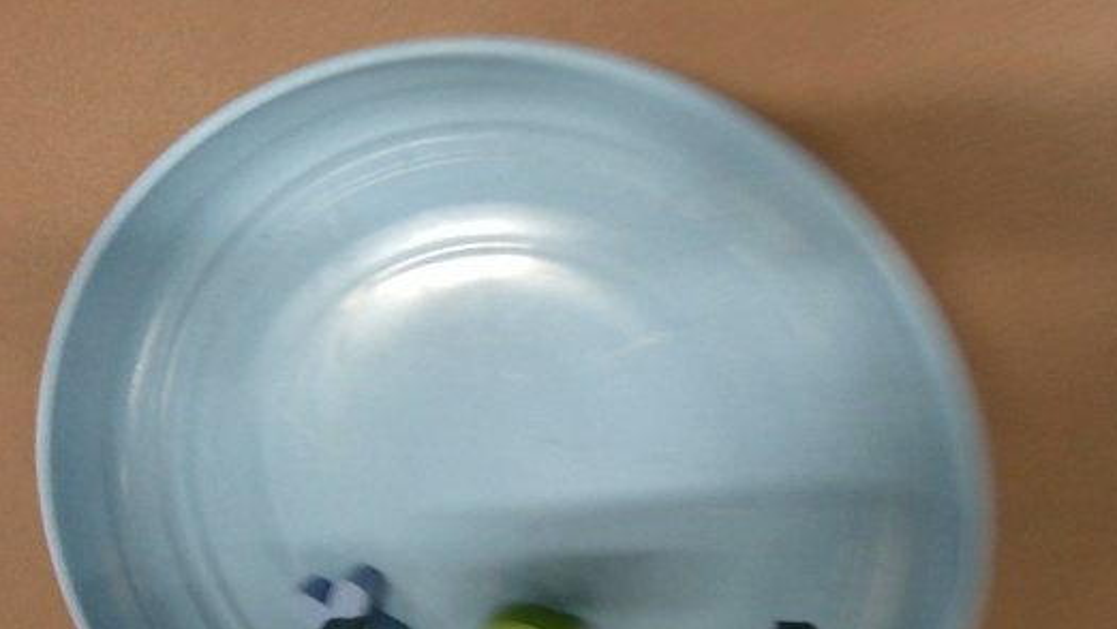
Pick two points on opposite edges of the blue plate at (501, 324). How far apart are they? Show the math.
True size ≈ 19.4 cm
Edge pixels: (39, 454), (983, 454)
Apparent size = 983 - 39 = 944 px
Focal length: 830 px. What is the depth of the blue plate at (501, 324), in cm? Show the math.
Depth = focal length * true size / apparent size = 830 * 19.4 / 944 = 17.1 cm
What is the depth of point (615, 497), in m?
0.19
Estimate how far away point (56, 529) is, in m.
0.18
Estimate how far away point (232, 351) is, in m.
0.19
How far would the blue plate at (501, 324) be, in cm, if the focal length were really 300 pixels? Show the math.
Depth = focal length * true size / apparent size = 300 * 19.4 / 944 = 6.2 cm
